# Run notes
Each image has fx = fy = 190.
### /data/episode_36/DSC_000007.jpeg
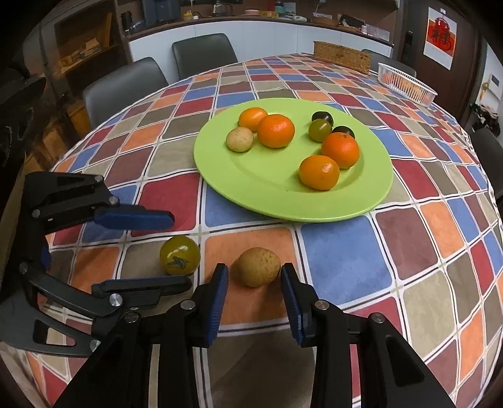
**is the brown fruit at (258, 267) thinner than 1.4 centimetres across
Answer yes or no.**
No

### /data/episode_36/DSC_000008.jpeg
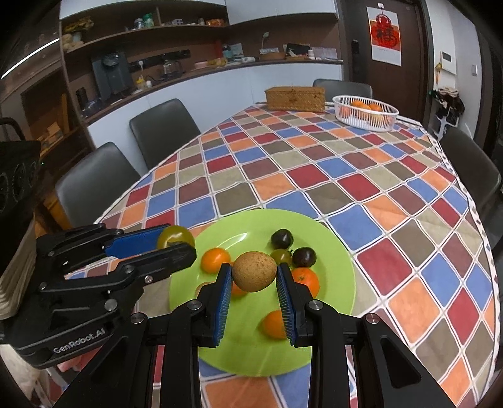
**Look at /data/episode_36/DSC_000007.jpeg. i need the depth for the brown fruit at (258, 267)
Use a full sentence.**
The distance from the camera to the brown fruit at (258, 267) is 11 centimetres.

